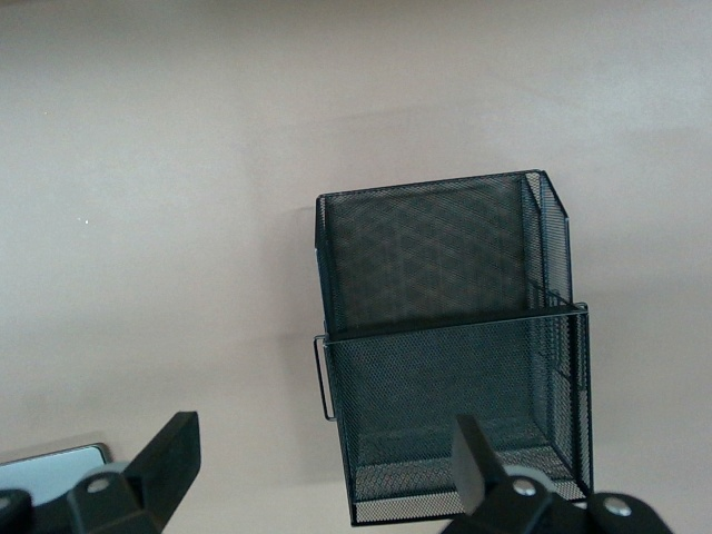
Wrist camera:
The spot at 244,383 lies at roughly 56.9 cm from the camera.
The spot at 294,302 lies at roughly 55.0 cm from the camera.
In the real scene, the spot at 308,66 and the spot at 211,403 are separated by 44.6 cm, point to point.
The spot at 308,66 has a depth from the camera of 50.2 cm.
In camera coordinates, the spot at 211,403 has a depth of 57.4 cm.
